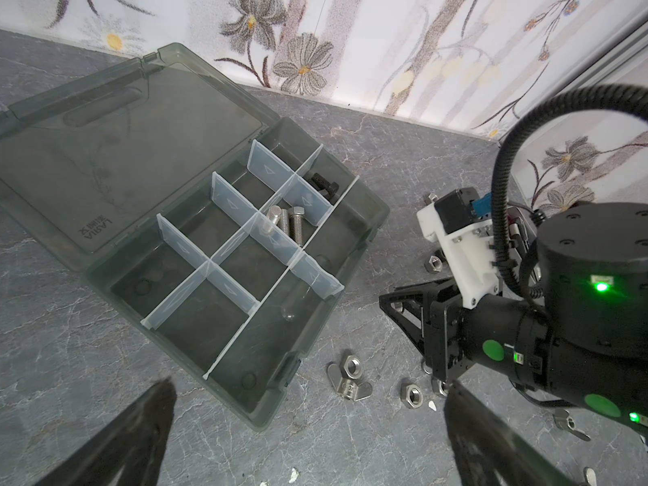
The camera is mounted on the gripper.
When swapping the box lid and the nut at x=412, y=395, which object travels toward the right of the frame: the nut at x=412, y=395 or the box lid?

The box lid.

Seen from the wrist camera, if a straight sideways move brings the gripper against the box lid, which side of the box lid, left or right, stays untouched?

Left.

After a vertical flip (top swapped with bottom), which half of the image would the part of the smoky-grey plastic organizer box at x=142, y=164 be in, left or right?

Left.

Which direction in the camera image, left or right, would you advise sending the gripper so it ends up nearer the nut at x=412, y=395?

Right.

